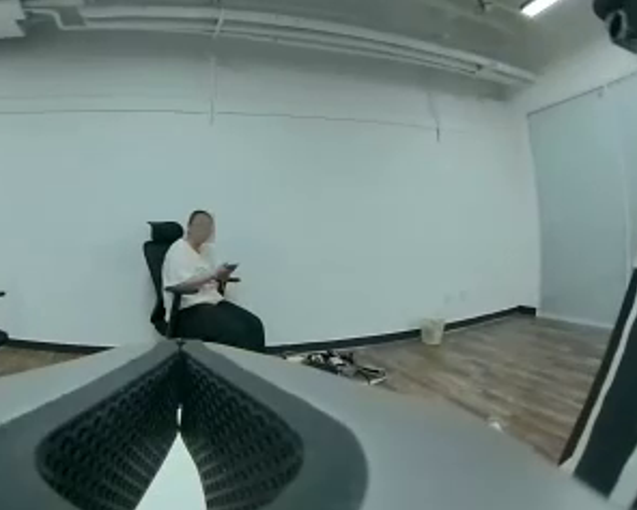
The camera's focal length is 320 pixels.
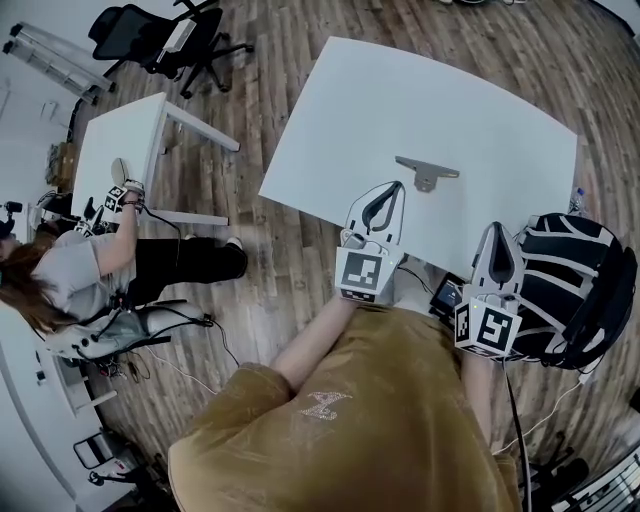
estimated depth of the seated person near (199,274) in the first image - 2.04 meters
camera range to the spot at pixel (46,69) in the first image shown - 1.77 meters
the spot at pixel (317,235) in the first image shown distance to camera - 2.91 meters
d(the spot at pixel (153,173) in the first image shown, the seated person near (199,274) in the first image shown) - 0.95 meters
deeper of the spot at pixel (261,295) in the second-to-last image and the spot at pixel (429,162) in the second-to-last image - The spot at pixel (429,162) in the second-to-last image
